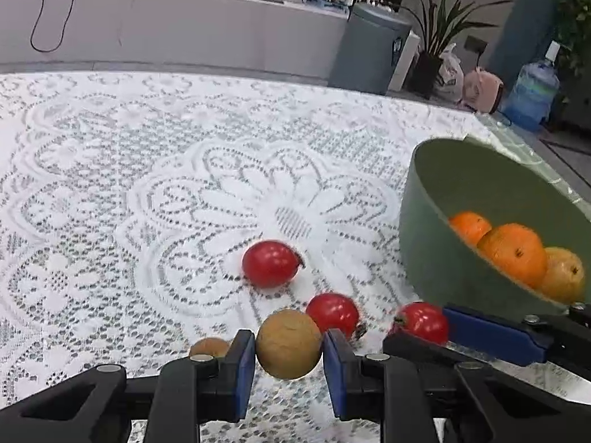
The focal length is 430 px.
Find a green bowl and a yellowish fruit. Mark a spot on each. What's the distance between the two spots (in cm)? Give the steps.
Green bowl: pixel (452, 177), depth ≈ 36.2 cm
Yellowish fruit: pixel (290, 335), depth ≈ 14.3 cm
Gap in the image plane ≈ 16.7 cm
Depth gap = 36.2 - 14.3 = 21.9 cm
Distance = √(gap in the image plane² + depth gap²) = √(16.7² + 21.9²) = 27.5 cm
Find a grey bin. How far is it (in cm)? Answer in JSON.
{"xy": [375, 35], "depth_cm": 150.9}
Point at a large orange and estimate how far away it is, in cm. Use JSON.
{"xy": [512, 247], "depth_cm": 22.4}
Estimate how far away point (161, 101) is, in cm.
43.8
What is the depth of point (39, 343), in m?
0.201
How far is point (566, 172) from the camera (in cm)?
195.7
